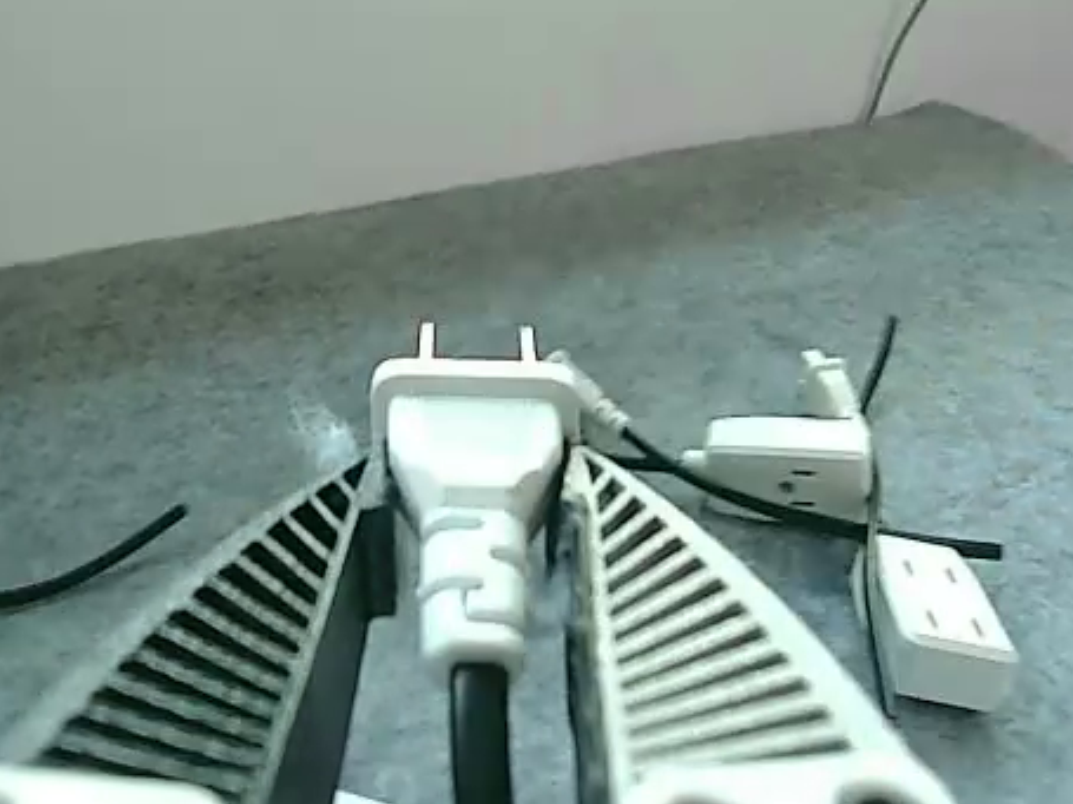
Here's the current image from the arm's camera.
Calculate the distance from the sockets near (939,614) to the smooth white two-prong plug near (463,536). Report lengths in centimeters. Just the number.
21.2

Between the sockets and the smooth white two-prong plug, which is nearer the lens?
smooth white two-prong plug

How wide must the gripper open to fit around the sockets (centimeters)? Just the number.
3.1

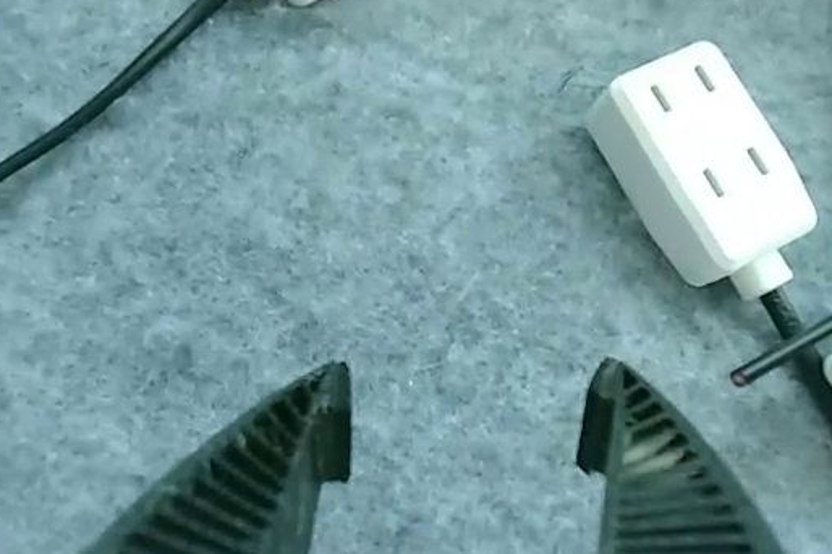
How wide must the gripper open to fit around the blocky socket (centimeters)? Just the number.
3.4

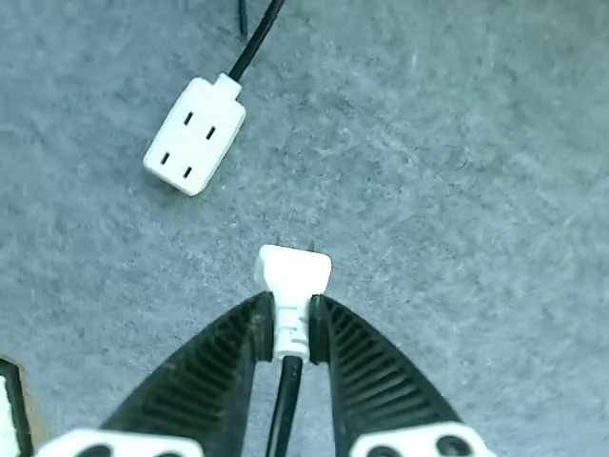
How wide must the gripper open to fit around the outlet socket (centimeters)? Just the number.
3.1

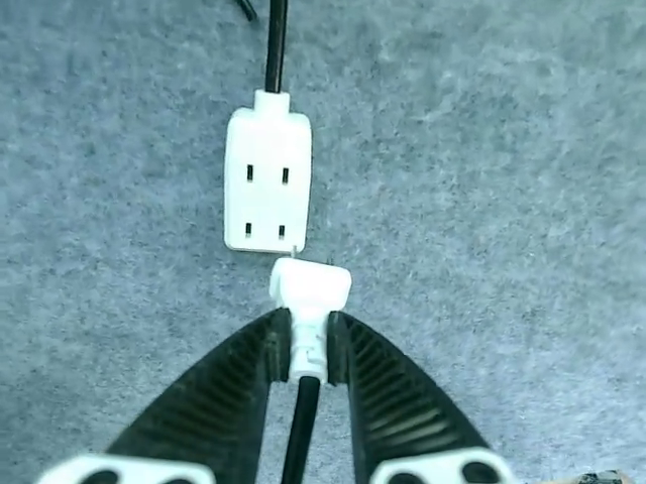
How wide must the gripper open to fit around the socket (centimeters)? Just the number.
3.0

